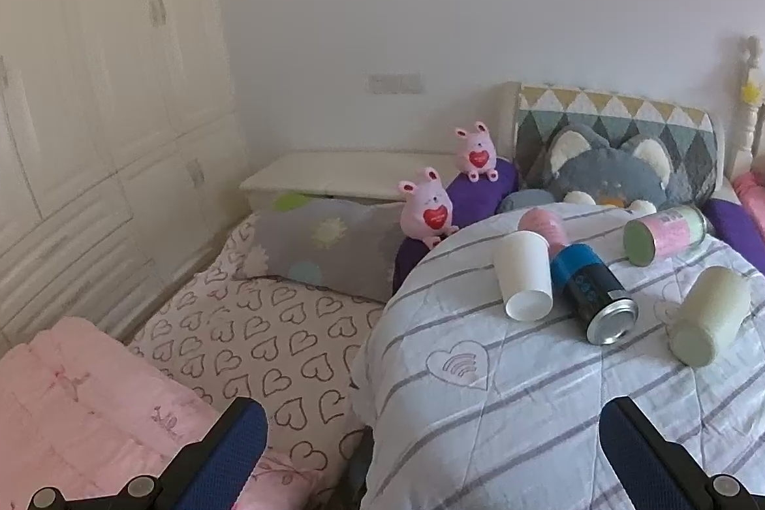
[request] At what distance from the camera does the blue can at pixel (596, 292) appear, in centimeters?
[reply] roughly 38.8 cm
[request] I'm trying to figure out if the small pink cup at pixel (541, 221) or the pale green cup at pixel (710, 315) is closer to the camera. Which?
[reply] the pale green cup
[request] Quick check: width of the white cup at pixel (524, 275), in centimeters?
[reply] roughly 6.0 cm
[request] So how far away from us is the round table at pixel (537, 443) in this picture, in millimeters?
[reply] roughly 319 mm
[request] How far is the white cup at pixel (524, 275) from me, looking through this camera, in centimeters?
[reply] roughly 42.1 cm
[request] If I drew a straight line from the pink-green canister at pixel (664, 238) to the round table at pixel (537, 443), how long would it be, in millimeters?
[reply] roughly 334 mm
